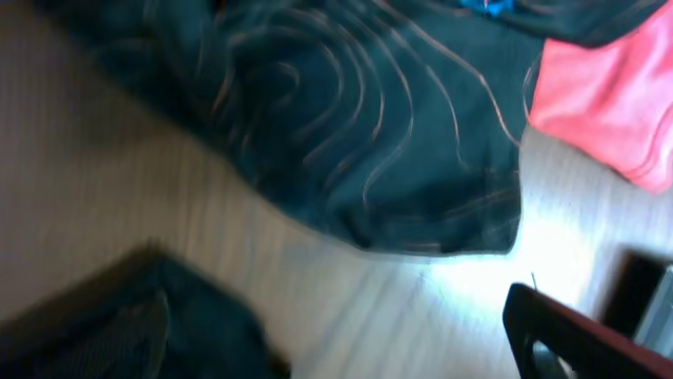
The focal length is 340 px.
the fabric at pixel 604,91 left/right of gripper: Right.
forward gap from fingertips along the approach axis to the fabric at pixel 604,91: 0.114 meters.
